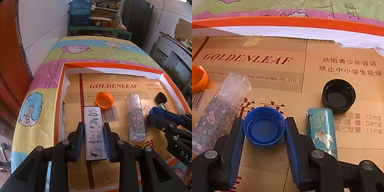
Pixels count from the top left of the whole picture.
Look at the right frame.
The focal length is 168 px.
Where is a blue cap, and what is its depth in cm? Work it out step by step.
Location: (264, 126)
Endpoints: (264, 106), (264, 146)
Span in the image = 146 - 106 = 40 px
Actual span: about 3.0 cm
Depth = focal length * actual span / span in the image = 168 * 3.0 / 40 = 12.6 cm
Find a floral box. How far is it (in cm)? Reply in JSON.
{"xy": [219, 109], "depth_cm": 13.2}
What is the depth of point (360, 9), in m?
0.254
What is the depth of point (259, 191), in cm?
10.6
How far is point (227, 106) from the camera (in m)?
0.135
